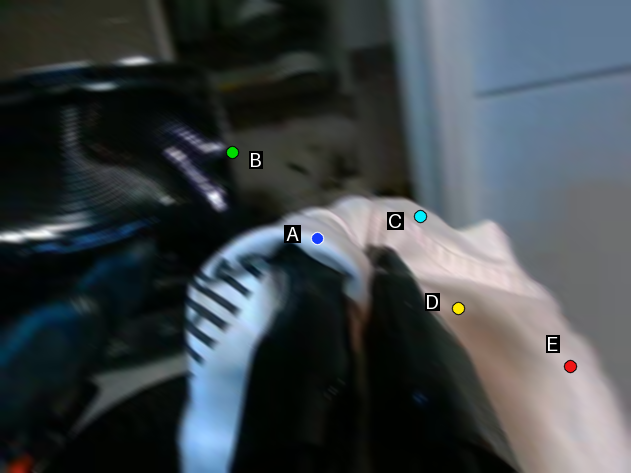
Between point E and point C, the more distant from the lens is point C.
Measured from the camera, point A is 8.2 cm away.
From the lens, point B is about 77.2 cm away.
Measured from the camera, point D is 10.5 cm away.
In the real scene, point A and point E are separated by 6.6 cm, point to point.
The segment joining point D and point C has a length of 4.1 cm.
